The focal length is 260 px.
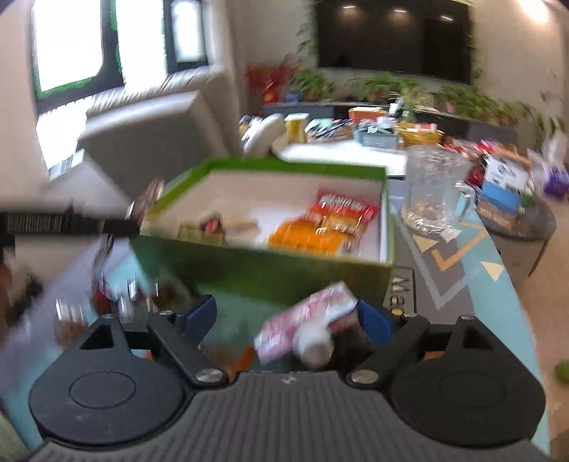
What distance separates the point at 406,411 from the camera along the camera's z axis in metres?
0.041

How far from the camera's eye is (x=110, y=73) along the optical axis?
105.0 centimetres

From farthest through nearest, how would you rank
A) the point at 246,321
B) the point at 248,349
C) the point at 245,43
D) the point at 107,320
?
the point at 245,43
the point at 246,321
the point at 248,349
the point at 107,320

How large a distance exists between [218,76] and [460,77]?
2478 mm

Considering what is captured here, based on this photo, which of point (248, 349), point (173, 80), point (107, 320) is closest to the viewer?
point (107, 320)

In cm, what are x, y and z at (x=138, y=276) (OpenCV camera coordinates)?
(-18.6, 5.0, 28.8)

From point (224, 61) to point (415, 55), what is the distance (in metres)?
1.790

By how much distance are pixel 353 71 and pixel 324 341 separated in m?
2.649

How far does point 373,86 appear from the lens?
2.065 m

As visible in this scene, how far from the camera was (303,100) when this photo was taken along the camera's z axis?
2313 mm

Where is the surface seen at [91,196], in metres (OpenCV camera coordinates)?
(-1.006, -0.204, 1.067)

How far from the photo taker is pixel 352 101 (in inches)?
88.83

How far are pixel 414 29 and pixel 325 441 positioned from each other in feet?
9.269

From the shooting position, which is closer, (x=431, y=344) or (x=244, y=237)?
(x=431, y=344)

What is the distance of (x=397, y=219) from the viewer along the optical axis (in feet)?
1.150

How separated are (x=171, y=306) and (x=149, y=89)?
72.4 centimetres

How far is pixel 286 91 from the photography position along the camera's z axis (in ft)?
7.628

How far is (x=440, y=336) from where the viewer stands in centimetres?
7.6

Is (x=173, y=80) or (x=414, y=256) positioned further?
(x=173, y=80)

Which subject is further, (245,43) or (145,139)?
(245,43)

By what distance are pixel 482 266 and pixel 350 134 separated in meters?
0.983

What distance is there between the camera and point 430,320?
0.208 m

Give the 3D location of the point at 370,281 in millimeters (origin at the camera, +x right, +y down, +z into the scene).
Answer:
(61, 34, 187)
